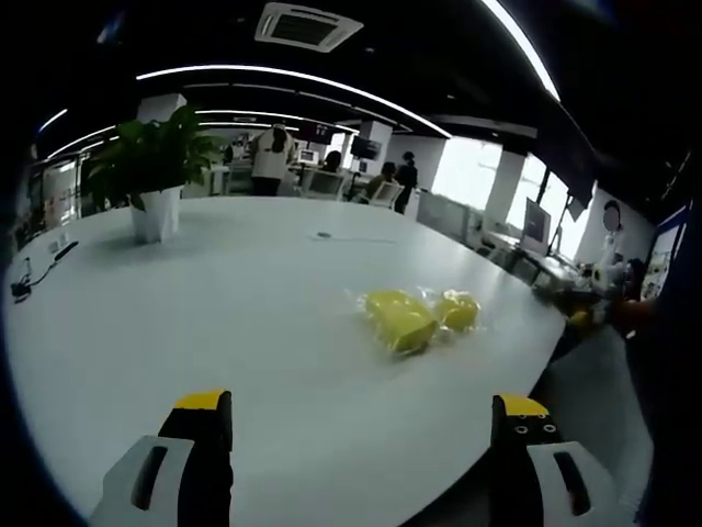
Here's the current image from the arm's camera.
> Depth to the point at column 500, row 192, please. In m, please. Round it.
4.03
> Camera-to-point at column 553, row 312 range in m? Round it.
0.59
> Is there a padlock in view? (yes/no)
No.
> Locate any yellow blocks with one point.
column 421, row 317
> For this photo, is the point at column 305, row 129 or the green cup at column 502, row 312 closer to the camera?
Can't see any green cup.
